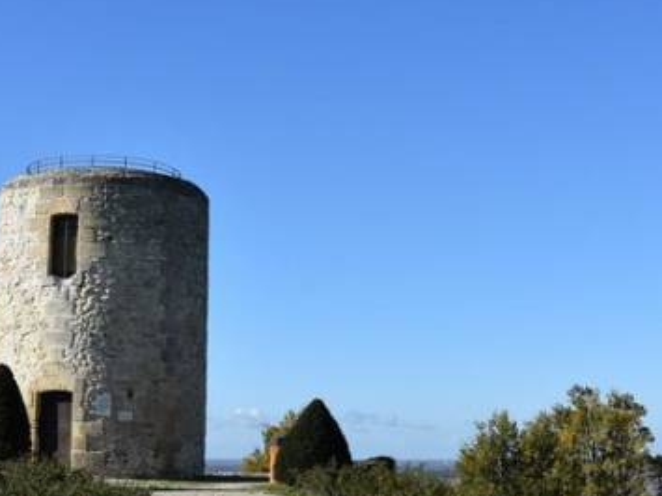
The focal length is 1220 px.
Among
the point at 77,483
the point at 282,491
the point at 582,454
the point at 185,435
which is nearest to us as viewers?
the point at 77,483

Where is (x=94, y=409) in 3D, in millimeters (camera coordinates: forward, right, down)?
(28530, -5567, 3789)

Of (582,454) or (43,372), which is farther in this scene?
(582,454)

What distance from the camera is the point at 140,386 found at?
28.9 metres

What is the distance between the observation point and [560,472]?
1595 inches

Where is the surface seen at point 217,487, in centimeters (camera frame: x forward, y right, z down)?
(2662, -249, 522)

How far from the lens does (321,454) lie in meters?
27.3

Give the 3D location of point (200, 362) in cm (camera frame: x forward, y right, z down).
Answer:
(3066, -330, 289)

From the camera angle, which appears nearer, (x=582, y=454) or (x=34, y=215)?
(x=34, y=215)

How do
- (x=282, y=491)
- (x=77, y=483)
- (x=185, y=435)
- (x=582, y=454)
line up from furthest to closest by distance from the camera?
(x=582, y=454) → (x=185, y=435) → (x=282, y=491) → (x=77, y=483)

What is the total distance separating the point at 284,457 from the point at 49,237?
7798 mm

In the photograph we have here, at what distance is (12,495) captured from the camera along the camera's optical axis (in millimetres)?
19401

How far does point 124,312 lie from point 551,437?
18.3 m

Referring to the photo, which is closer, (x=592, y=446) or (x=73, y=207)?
(x=73, y=207)

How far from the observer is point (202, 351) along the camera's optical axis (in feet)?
101

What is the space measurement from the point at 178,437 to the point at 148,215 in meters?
5.45

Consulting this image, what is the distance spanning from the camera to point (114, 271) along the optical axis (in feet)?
94.7

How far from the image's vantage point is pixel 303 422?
2778 centimetres

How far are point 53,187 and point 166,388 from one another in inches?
221

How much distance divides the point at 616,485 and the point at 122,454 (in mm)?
18922

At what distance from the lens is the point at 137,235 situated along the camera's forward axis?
29.1 metres

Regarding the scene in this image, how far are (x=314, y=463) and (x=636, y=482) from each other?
1791cm

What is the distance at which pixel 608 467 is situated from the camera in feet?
133
